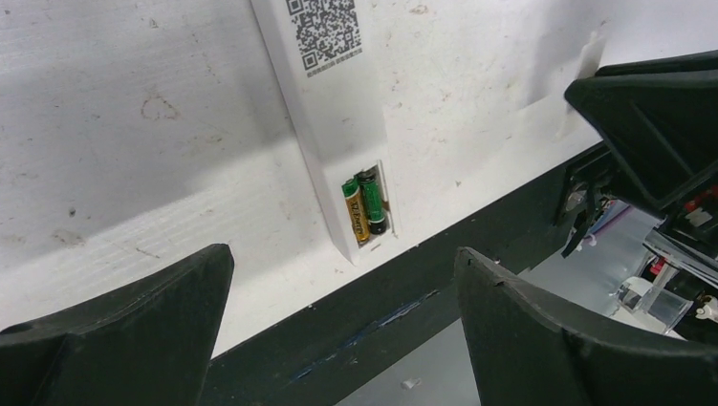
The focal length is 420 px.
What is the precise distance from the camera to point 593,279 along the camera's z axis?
0.634 metres

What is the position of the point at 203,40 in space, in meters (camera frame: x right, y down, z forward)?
(-0.055, -0.057, 0.145)

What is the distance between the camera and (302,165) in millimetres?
198

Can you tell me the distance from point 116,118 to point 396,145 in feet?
0.448

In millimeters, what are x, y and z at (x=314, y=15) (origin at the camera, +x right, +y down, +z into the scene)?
(-15, -64, 141)

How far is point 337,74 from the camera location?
159mm

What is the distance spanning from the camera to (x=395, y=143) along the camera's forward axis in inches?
8.94

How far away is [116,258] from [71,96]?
67 mm

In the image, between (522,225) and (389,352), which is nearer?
(389,352)

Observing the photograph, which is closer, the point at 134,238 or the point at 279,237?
the point at 134,238

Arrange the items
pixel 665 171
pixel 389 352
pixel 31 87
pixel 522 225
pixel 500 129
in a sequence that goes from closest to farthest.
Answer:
pixel 31 87 < pixel 665 171 < pixel 500 129 < pixel 389 352 < pixel 522 225

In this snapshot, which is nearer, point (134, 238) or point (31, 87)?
point (31, 87)

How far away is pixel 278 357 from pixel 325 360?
4.3 cm

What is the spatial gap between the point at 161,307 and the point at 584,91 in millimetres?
229

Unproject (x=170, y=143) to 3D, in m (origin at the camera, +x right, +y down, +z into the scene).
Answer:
(-0.072, -0.023, 0.156)

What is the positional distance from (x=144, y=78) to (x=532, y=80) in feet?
0.762

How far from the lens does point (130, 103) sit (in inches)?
5.56

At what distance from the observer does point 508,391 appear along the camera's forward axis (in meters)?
0.098

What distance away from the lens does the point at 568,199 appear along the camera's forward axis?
0.392 metres

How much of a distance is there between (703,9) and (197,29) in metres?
0.439

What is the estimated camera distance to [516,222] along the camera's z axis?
36.8 centimetres

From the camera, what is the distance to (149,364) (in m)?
0.093

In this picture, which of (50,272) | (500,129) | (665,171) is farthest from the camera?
(500,129)
